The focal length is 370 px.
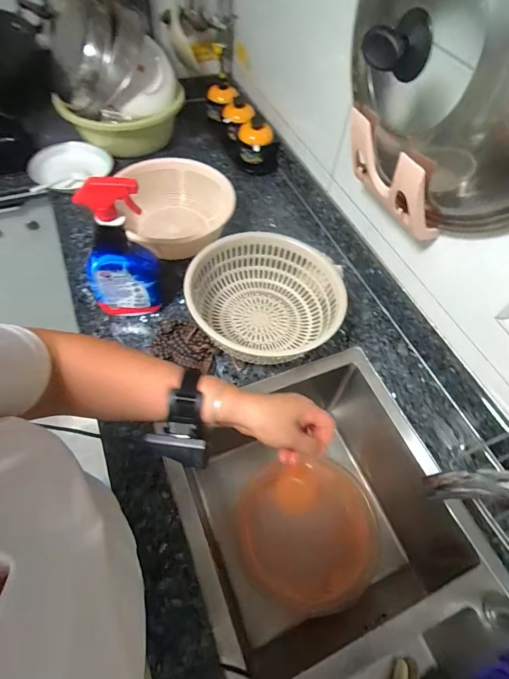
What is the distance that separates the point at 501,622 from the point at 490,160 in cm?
62.1

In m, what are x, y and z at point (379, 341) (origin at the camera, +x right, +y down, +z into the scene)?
(0.253, 0.004, 0.752)

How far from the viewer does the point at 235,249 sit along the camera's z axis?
756 mm

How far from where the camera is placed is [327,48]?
118.7 centimetres

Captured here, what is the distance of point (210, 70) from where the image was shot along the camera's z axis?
1.168 meters

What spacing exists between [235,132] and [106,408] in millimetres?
915

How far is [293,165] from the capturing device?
0.981 meters

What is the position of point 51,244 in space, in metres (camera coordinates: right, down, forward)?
(-0.596, -0.280, 1.095)

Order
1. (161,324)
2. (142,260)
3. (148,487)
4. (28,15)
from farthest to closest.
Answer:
(28,15) > (161,324) > (142,260) > (148,487)

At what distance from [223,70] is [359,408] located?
3.681 ft

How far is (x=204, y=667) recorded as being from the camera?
1.498ft

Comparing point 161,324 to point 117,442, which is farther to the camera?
point 161,324

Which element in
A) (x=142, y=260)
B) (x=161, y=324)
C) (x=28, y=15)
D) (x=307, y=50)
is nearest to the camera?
(x=142, y=260)

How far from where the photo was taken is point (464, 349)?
2.201 feet

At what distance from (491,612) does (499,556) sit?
7.4 centimetres

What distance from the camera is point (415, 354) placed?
0.733 metres

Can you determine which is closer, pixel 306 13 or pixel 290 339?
pixel 290 339

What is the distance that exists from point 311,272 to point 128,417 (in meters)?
0.488

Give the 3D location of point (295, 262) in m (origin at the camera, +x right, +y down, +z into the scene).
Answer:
(0.085, -0.157, 0.763)

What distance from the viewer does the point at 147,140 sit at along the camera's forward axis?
978mm

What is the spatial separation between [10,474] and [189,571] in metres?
0.353

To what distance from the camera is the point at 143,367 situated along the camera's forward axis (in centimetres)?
39.3

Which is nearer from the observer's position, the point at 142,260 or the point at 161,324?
the point at 142,260
